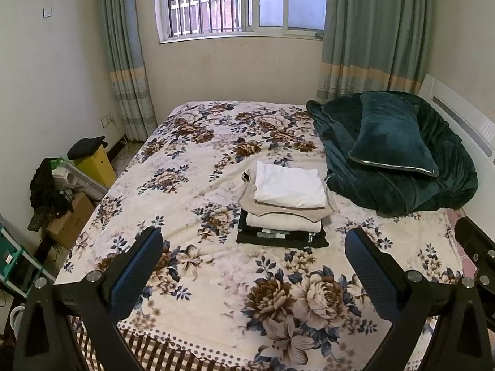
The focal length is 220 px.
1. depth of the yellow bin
1367 mm
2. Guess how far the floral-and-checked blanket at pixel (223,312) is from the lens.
537 mm
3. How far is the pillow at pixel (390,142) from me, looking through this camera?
812 mm
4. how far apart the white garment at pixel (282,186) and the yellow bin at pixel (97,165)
1416 mm
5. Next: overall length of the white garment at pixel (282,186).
236 mm
